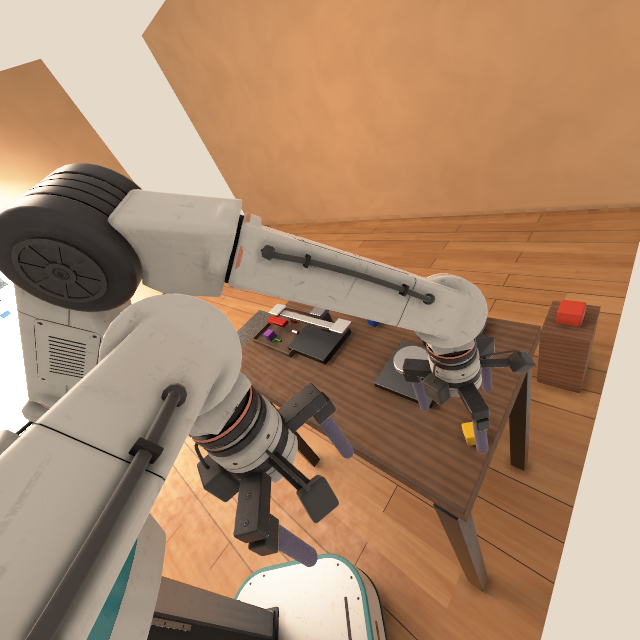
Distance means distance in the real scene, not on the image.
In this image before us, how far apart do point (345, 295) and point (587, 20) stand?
251.4 cm

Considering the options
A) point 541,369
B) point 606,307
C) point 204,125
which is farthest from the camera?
point 204,125

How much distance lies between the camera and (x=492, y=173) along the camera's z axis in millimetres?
2429

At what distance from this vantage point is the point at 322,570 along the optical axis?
1031 millimetres

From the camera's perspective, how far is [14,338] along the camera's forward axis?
2.416m

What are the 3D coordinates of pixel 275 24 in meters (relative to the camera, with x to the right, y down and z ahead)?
(-0.389, -2.581, 2.656)

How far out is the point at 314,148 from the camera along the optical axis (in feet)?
10.875

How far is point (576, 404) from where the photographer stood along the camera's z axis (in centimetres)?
133.0

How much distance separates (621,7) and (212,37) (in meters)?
3.350

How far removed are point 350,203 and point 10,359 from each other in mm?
3461

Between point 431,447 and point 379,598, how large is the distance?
80.0 centimetres

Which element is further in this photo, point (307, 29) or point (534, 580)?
point (307, 29)

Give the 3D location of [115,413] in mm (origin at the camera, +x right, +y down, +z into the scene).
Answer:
(-95, 44, 142)

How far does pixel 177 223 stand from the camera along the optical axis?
0.250 metres

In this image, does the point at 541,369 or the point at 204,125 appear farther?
the point at 204,125

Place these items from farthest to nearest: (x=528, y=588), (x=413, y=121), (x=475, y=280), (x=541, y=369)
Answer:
(x=413, y=121) > (x=475, y=280) > (x=541, y=369) > (x=528, y=588)

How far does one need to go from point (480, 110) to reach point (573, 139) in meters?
0.635

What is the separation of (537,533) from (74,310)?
4.908 ft

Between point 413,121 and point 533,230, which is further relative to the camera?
point 413,121

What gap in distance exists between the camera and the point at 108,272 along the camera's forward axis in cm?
25.2

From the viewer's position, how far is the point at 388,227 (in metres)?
3.223

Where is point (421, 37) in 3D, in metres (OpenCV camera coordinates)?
(0.706, -1.965, 2.114)

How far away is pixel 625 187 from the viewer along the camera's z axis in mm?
2009
